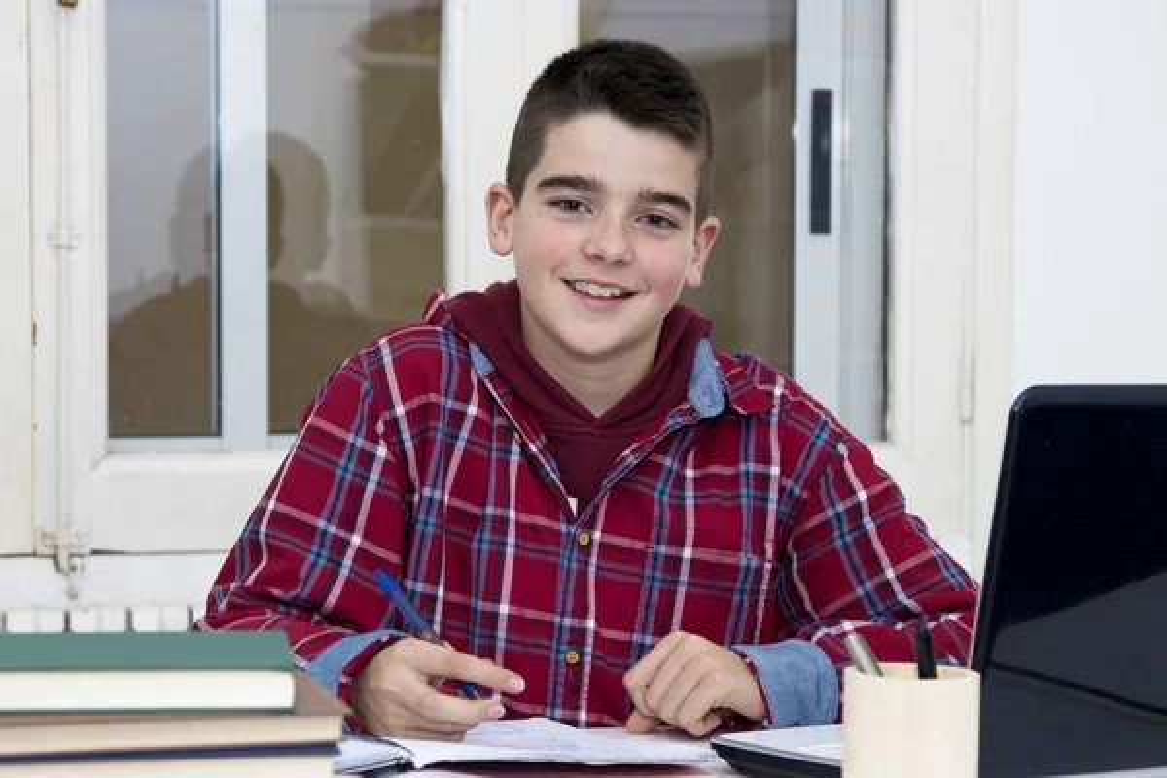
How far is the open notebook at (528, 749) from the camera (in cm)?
187.5
